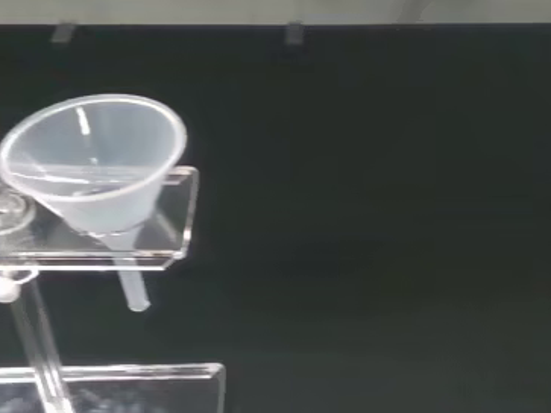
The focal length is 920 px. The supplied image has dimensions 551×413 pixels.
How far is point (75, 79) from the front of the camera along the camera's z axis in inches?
37.74

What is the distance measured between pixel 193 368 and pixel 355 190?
0.24m

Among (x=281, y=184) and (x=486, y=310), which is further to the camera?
(x=281, y=184)

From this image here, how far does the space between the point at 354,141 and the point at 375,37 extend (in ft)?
0.67

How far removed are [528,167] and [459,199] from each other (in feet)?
0.27

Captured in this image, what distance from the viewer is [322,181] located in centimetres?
80.7

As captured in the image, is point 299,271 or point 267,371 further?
point 299,271

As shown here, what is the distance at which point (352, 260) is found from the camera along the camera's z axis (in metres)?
0.72

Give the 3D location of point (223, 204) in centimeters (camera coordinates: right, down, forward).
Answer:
(-4.3, -0.2, 78.6)

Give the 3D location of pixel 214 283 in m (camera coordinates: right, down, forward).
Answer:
(-0.046, 0.058, 0.707)

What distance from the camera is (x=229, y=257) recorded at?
2.397 ft

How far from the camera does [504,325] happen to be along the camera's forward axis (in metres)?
0.66

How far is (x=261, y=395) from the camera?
0.61 meters

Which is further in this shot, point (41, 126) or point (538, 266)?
point (538, 266)

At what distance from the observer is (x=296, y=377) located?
24.64 inches

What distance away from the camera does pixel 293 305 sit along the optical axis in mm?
683

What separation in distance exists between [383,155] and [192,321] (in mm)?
259

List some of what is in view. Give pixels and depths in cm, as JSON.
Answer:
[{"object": "funnel", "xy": [94, 167], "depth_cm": 50.7}]
